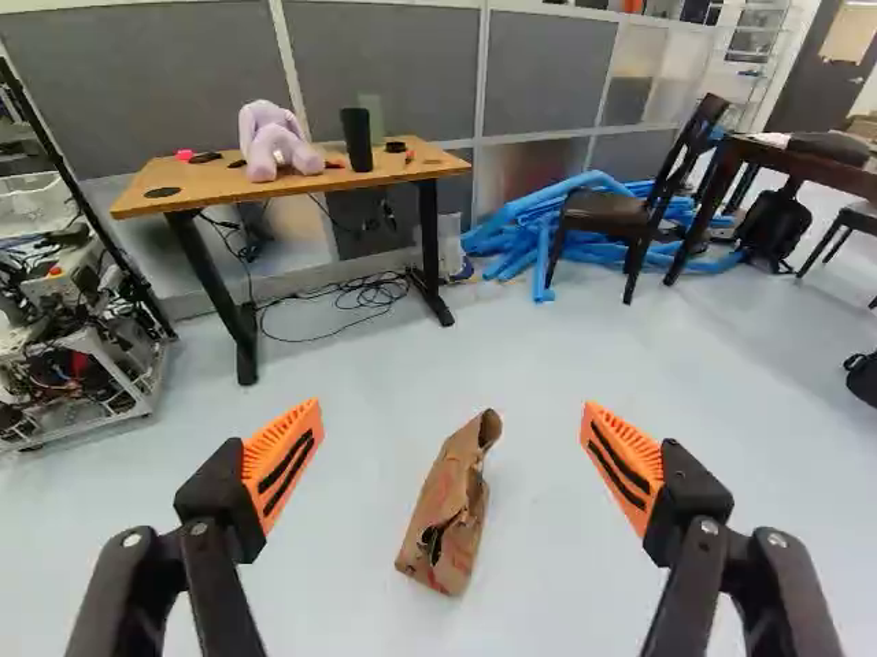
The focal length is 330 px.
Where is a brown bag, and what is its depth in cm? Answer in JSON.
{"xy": [455, 503], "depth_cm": 67.7}
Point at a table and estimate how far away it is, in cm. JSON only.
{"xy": [214, 182], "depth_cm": 82.9}
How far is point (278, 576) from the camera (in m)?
0.824
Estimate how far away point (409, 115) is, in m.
1.372
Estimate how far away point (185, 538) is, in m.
0.100
